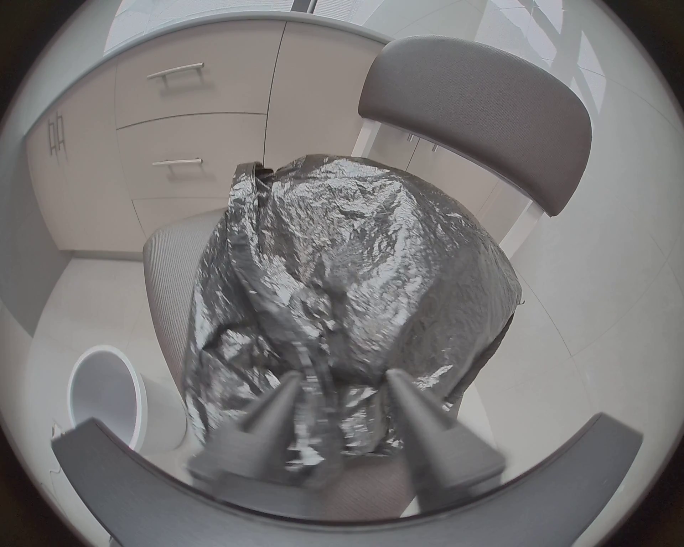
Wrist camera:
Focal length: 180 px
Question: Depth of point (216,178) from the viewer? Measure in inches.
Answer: about 15.3 inches

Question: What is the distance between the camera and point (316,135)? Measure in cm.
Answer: about 36.5 centimeters

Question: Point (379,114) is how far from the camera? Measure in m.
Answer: about 0.267 meters

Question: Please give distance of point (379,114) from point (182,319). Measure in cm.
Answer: about 40.5 centimeters

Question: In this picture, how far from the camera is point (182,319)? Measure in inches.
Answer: about 4.1 inches

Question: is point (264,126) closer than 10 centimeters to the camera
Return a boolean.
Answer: false

